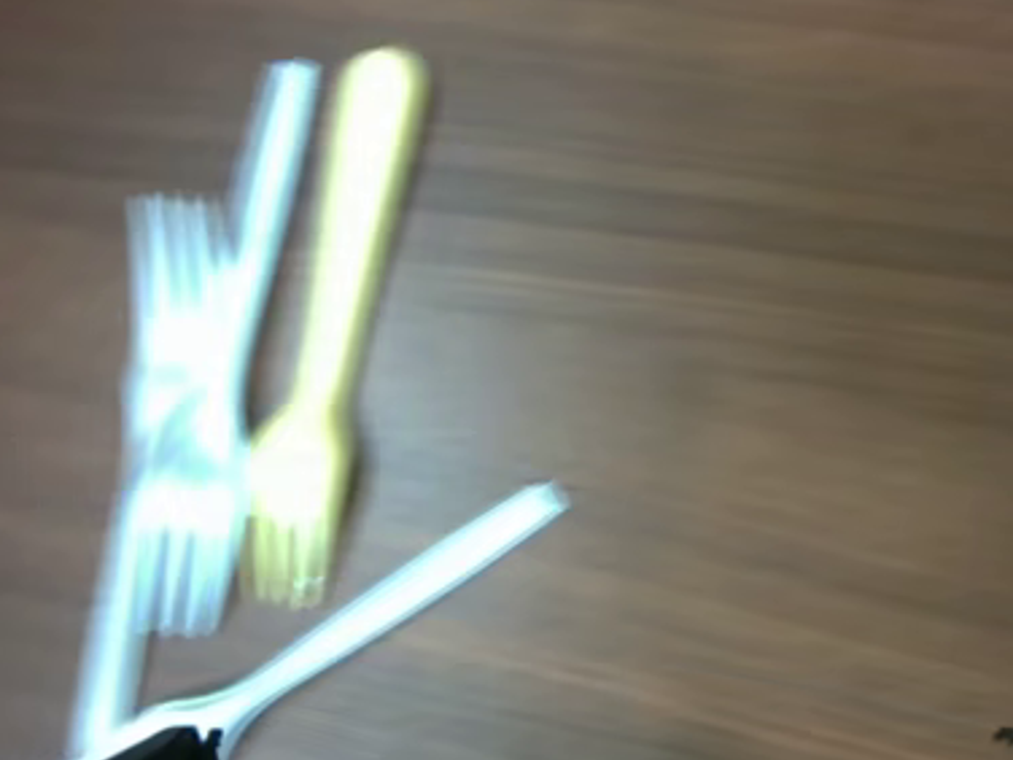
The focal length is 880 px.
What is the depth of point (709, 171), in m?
0.248
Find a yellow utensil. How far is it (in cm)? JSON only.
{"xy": [305, 443], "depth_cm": 24.2}
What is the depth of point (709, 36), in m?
0.252
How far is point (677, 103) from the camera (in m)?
0.251
